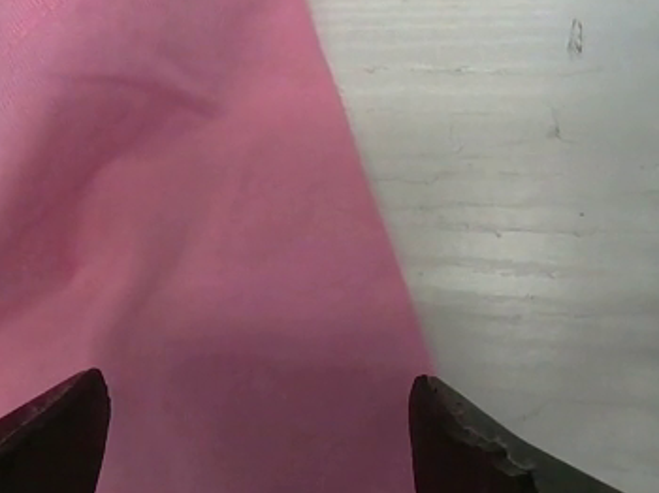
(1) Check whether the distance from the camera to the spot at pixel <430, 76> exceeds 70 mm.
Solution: yes
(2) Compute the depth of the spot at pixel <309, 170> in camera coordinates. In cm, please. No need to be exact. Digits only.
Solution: 16
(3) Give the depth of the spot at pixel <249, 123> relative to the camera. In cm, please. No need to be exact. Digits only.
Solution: 16
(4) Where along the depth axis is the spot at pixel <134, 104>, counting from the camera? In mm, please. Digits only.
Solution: 147
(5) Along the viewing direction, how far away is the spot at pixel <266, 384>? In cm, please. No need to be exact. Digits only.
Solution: 16
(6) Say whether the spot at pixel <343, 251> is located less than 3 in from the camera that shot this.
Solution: no
